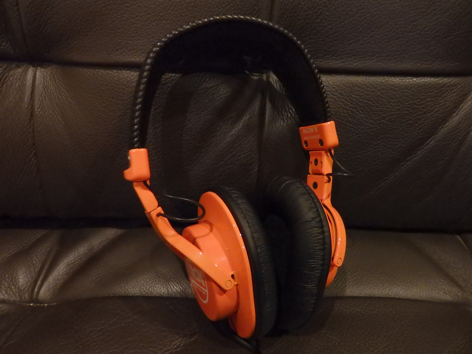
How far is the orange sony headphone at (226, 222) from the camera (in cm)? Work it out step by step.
Opposite edges: (242, 16), (242, 338)
Real size parallel to the image plane: about 22.0 cm
Size in pixels = 338 - 16 = 322 px
Focal length: about 340 px
Depth = focal length * real size / size in pixels = 340 * 22.0 / 322 = 23.2 cm
